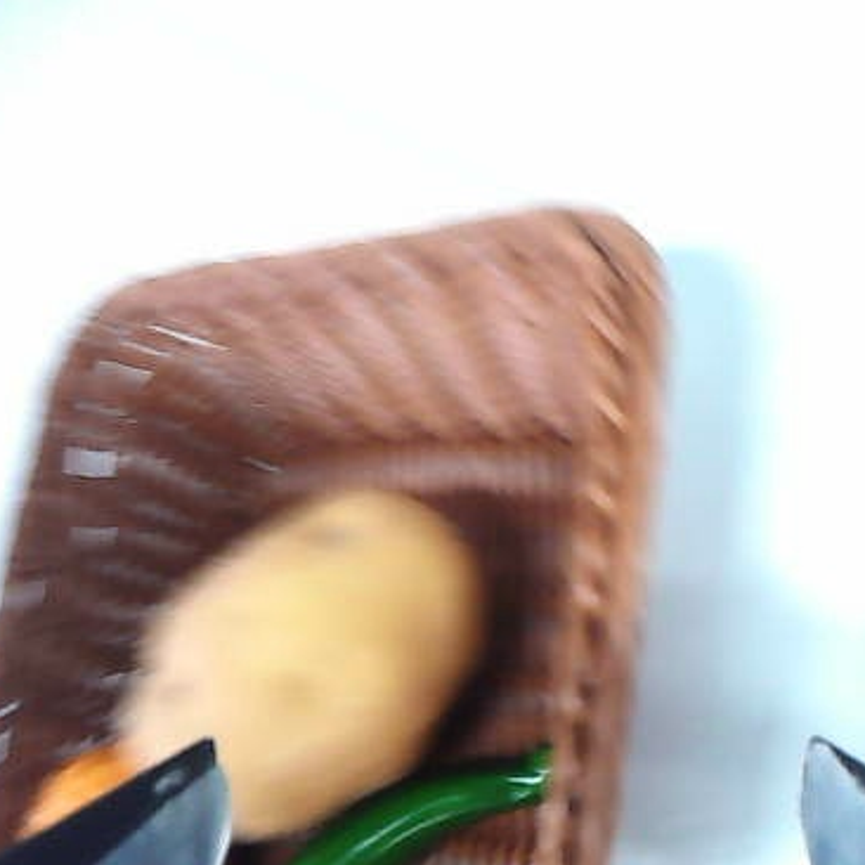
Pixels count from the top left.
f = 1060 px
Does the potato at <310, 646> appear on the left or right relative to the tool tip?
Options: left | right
left
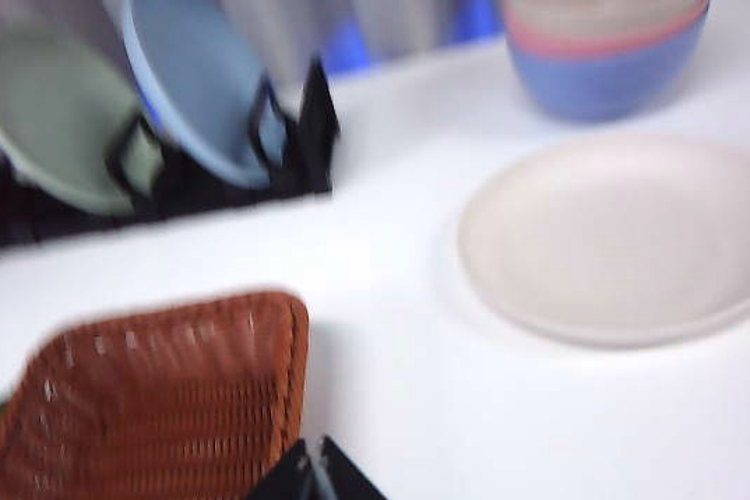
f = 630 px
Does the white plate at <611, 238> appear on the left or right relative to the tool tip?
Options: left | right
right
